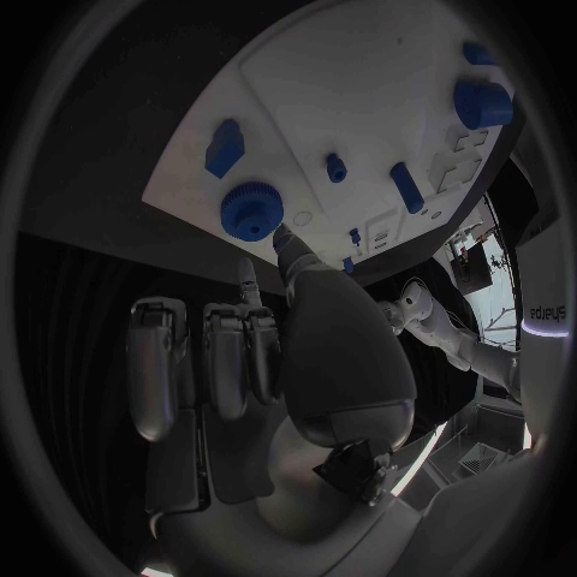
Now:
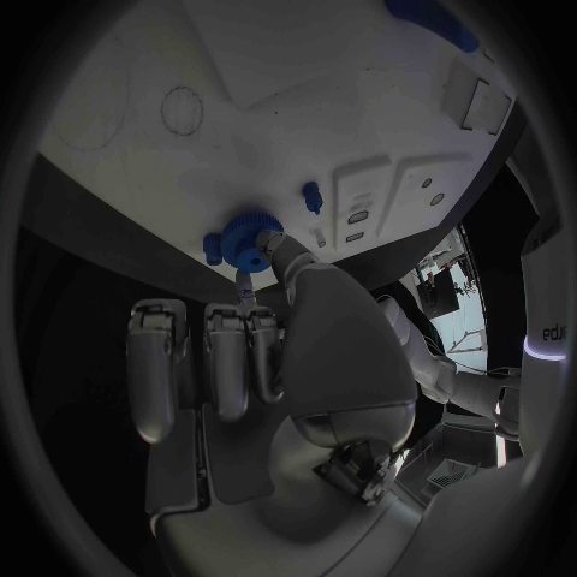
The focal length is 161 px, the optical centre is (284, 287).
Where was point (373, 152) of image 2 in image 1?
[386, 210]
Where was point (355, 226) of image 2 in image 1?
[379, 241]
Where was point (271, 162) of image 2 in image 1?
[335, 226]
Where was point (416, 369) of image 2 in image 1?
[439, 338]
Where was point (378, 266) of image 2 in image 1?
[402, 254]
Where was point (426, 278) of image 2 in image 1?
[459, 253]
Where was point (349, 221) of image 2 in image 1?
[375, 240]
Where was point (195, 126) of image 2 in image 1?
[305, 221]
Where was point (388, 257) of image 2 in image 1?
[410, 248]
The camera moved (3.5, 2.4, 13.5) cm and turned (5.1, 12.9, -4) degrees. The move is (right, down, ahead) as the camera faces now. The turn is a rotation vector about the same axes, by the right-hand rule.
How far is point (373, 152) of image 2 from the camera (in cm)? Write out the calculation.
Same point in image 1: (386, 210)
Lens distortion: too large to triangulate
Depth by eye ≈ 10.0 cm
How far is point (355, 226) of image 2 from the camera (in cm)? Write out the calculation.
Same point in image 1: (379, 241)
Lens distortion: too large to triangulate
Depth by eye ≈ 17.5 cm
